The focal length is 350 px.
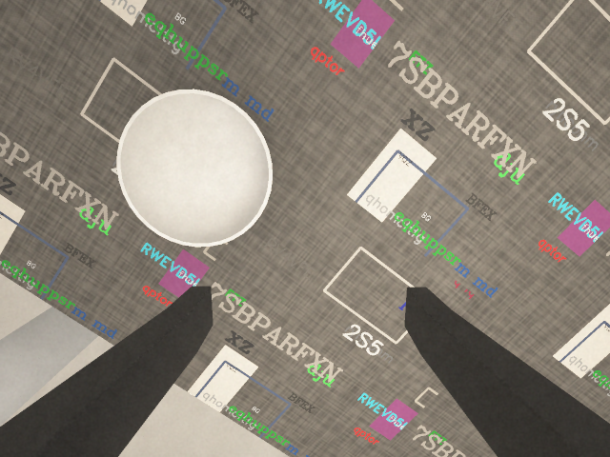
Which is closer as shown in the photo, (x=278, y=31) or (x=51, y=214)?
(x=278, y=31)

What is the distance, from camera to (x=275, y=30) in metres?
0.29

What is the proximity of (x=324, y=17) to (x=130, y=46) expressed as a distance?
168 millimetres

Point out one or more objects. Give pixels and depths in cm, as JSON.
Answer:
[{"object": "bowl", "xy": [194, 168], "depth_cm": 31.9}]

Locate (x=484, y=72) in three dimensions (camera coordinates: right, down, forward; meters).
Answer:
(0.155, -0.134, 0.300)

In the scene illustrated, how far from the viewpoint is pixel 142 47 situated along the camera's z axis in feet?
0.98

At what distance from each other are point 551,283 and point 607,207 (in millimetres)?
86

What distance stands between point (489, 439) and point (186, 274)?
0.31 meters

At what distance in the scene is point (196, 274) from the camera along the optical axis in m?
0.35

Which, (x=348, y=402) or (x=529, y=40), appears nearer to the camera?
(x=529, y=40)

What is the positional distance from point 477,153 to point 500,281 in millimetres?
130

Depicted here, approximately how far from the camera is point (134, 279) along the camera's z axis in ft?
1.15

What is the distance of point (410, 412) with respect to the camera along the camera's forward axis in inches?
15.16

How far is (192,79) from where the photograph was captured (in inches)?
12.00

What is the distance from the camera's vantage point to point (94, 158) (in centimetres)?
32.3

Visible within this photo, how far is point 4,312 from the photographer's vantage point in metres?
1.33

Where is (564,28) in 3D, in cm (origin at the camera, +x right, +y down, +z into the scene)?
(21.7, -16.8, 29.0)

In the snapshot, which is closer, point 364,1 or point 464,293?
point 364,1
